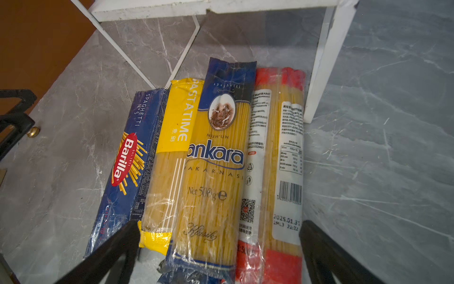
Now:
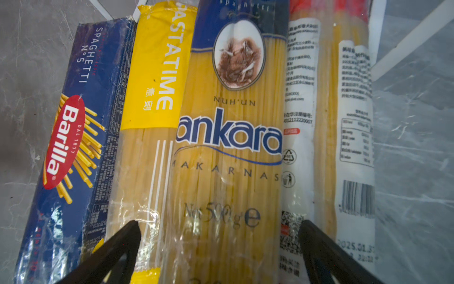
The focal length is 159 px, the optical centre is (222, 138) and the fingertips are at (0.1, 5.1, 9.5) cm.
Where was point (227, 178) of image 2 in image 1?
[210, 175]
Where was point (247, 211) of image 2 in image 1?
[220, 192]
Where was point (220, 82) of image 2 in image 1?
[211, 126]
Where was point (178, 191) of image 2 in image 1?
[186, 182]
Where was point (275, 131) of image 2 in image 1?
[239, 152]
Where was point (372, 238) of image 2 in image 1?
[298, 216]
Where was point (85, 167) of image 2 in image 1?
[135, 174]
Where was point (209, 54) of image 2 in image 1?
[206, 112]
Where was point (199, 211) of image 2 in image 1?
[195, 191]
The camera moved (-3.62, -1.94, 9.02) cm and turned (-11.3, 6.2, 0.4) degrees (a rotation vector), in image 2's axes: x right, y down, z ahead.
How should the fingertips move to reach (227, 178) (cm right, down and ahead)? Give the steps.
Same point in image 1: (210, 175)
Lens distortion: small
Without the rotation = (210, 175) rotated by (11.3, -6.2, -0.4) degrees = (193, 143)
Parallax in y = 143 - 178 = -35 px
Pixels from centre = 143 - 138 = 5 px
Depth = (focal length * move down - pixels from centre * move ahead) / parallax = (159 * (-1.94) - 5 * 9.02) / (-35) = (-308.46 - 45.1) / (-35) = -353.56 / (-35) = 10.1 cm
Right of the camera ≈ 0.3 cm
Down from the camera ≈ 2.3 cm
From the fingertips = (right, down, depth) - fingertips = (0.3, 2.3, 10.1) - (0.1, 5.1, 9.5) = (0.2, -2.8, 0.6) cm
Between the fingers? no
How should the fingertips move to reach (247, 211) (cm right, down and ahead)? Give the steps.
Same point in image 1: (220, 192)
Lens distortion: small
Without the rotation = (220, 192) rotated by (11.3, -6.2, -0.4) degrees = (203, 159)
Parallax in y = 159 - 211 = -52 px
Pixels from centre = 159 - 138 = 21 px
Depth = (focal length * move down - pixels from centre * move ahead) / parallax = (159 * (-1.94) - 21 * 9.02) / (-52) = (-308.46 - 189.42) / (-52) = -497.88 / (-52) = 9.6 cm
Right of the camera ≈ 1.5 cm
Down from the camera ≈ 4.1 cm
From the fingertips = (right, down, depth) - fingertips = (1.5, 4.1, 9.6) - (0.1, 5.1, 9.5) = (1.4, -1.0, 0.1) cm
Between the fingers? yes
